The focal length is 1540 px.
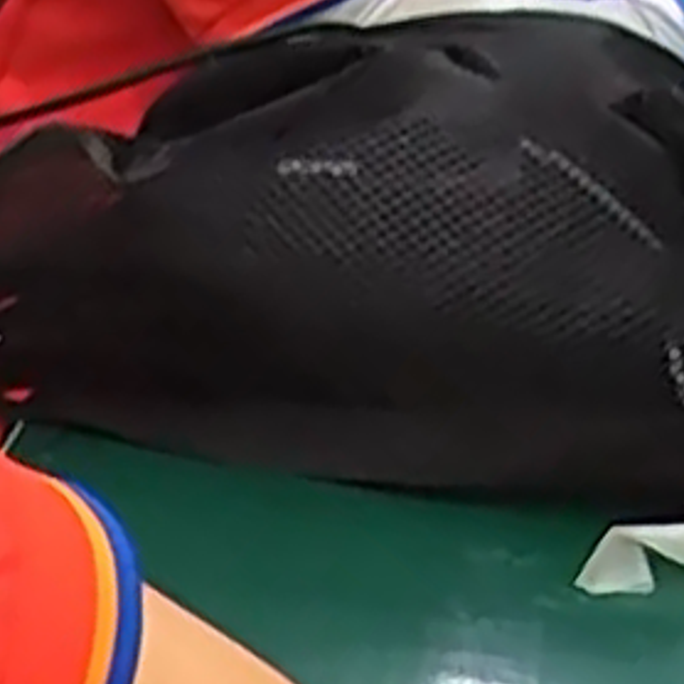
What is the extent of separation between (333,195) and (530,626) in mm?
147

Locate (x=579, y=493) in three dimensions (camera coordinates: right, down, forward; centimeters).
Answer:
(7.3, 4.7, 47.6)

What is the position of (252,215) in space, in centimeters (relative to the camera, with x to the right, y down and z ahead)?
(-2.8, -4.0, 48.9)

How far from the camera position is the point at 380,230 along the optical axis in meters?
0.486

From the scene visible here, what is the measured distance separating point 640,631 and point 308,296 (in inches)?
5.67

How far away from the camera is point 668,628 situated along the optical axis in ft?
1.499

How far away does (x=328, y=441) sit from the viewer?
49.7 centimetres

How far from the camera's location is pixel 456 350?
0.472 metres

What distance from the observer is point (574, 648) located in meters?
0.441

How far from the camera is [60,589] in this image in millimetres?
246

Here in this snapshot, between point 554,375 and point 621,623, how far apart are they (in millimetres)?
79

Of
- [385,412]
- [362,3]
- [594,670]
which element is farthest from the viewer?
[362,3]

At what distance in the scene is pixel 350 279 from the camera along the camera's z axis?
0.481 metres

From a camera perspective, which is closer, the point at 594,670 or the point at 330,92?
the point at 594,670

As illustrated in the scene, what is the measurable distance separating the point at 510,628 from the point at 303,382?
10.5cm

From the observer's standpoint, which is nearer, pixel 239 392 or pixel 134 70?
pixel 239 392

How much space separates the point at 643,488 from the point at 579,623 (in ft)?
0.164

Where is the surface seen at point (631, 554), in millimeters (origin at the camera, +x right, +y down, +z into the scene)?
(88, 65, 468)

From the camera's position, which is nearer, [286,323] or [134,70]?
[286,323]

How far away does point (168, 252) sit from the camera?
0.505m

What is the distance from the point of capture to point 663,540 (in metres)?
0.472

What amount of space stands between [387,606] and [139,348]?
0.133 metres

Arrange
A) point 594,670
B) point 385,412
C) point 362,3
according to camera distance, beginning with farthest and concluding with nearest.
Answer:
point 362,3
point 385,412
point 594,670
